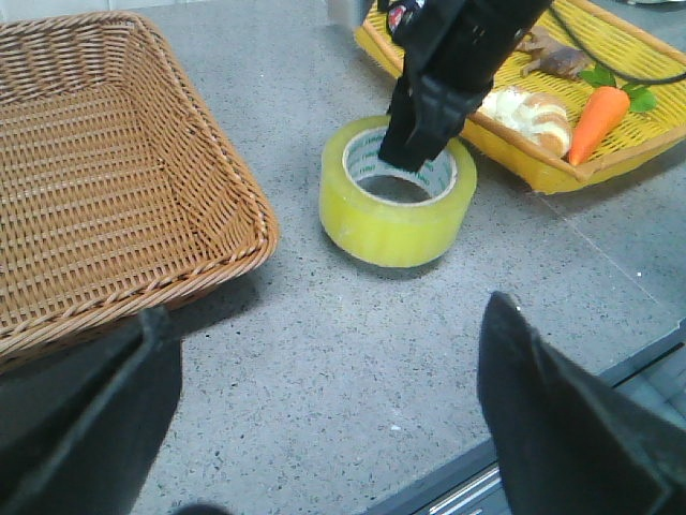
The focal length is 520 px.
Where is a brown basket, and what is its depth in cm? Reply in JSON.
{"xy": [134, 209], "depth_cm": 40.0}
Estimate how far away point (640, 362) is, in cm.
37.6
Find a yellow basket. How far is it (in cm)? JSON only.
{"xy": [629, 48], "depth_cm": 59.9}
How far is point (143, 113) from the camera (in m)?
0.474
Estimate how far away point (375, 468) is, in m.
0.301
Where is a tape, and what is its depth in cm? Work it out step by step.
Location: (382, 231)
Endpoints: (322, 171), (462, 217)
Size in pixels = √((462 - 322)² + (217 - 171)²) = 147 px
Actual size ≈ 10.4 cm
Depth = focal length · actual size / size in pixels = 520 · 10.4 / 147 = 36.8 cm
